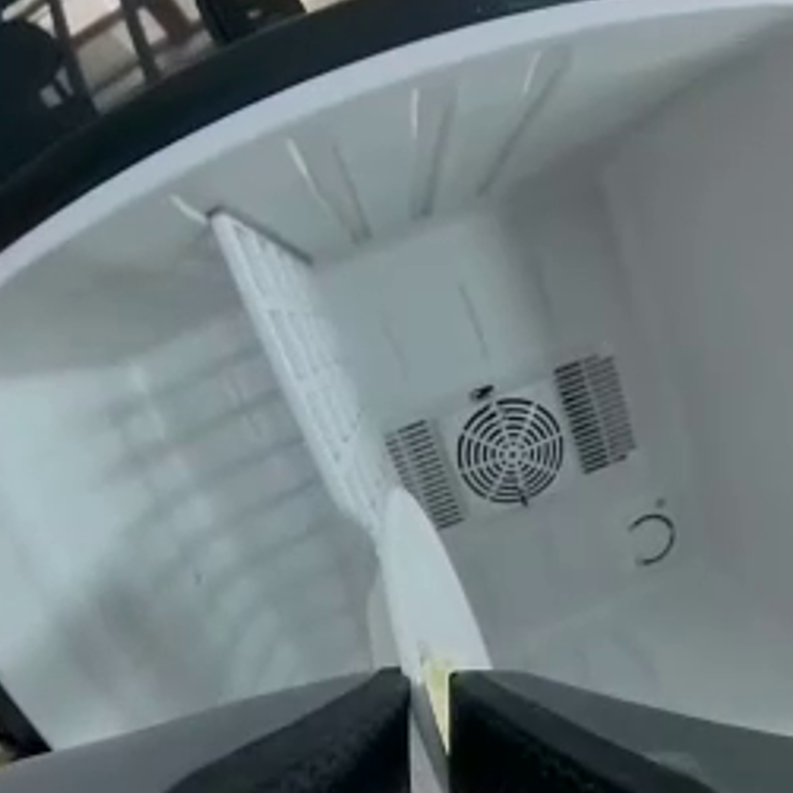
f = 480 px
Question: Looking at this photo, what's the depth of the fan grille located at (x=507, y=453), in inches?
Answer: 13.6 in.

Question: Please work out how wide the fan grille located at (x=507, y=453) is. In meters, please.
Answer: 0.081 m.

